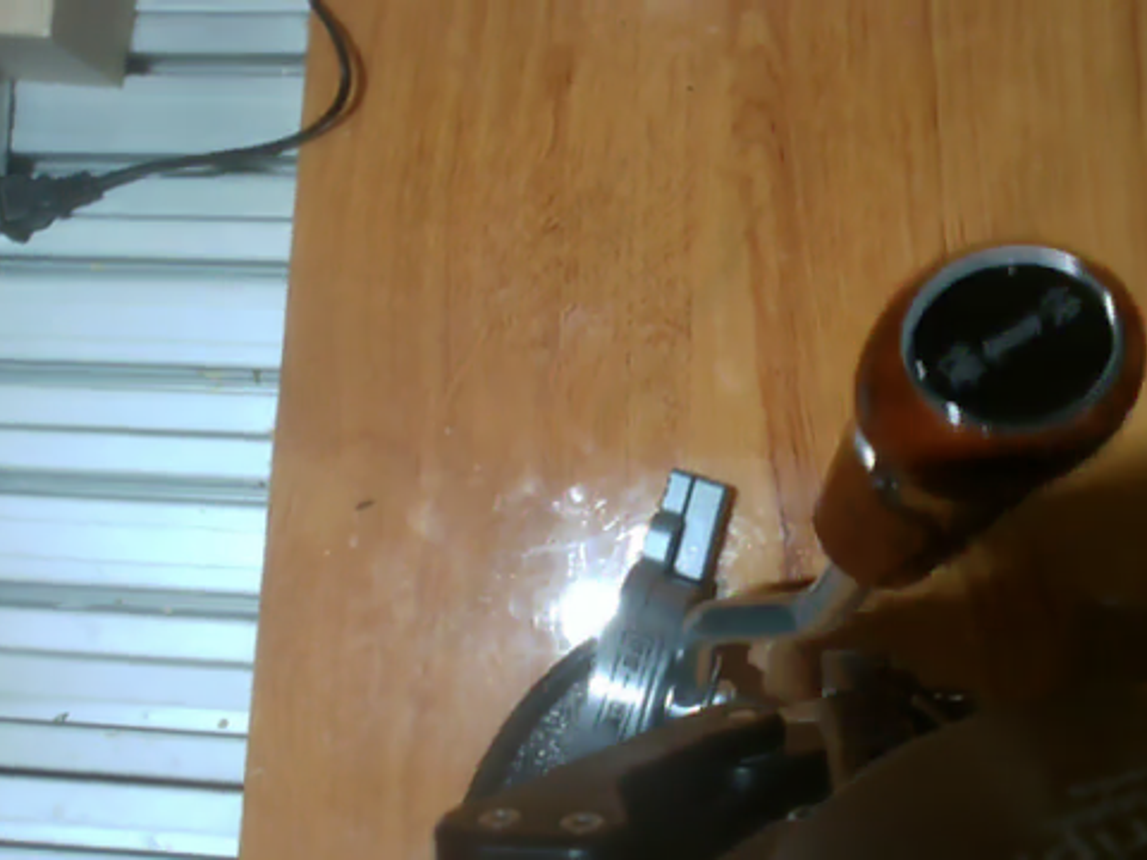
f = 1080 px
* **the black cap width, estimated (metres):** 0.032
